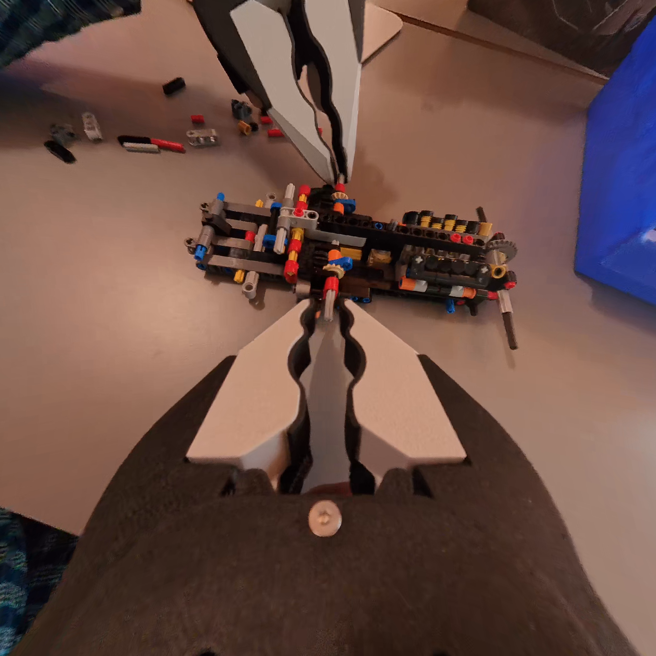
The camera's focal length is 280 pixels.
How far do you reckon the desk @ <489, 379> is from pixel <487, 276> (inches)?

Looks like 2.5 inches.

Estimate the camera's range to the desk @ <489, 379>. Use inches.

Roughly 6.7 inches.

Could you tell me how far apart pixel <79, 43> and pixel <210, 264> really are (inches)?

Looks like 11.5 inches.

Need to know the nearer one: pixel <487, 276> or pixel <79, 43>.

I'd say pixel <487, 276>.

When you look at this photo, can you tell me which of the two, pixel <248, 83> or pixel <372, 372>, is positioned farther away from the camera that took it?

Pixel <248, 83>, it's more distant.

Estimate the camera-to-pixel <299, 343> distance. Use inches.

That's 4.0 inches.

